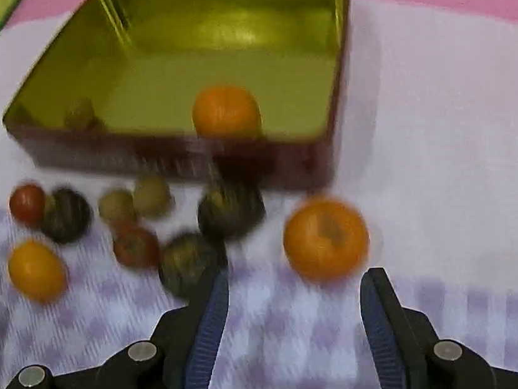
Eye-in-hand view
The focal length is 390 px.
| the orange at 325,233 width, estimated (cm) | 4.1 |
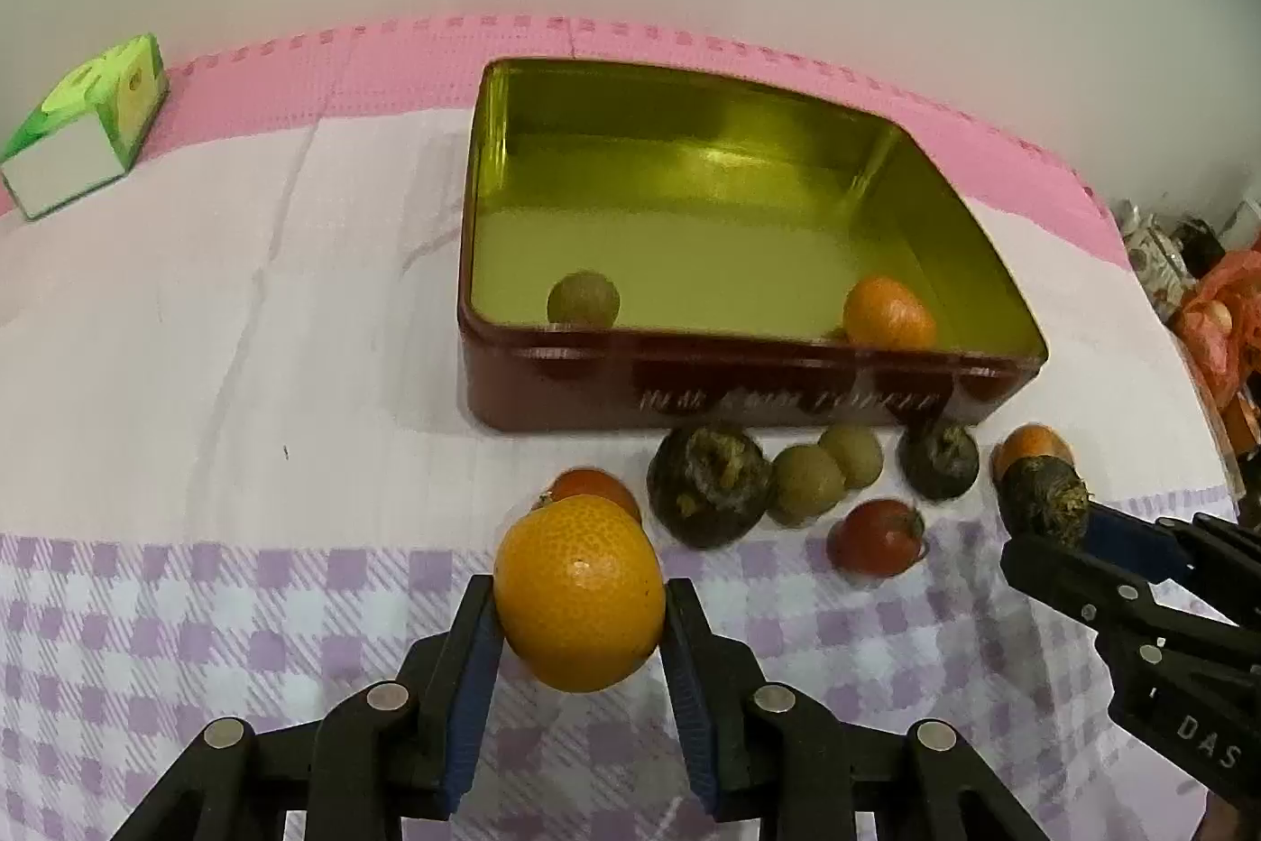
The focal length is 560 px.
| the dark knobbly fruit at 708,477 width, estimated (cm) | 3.8 |
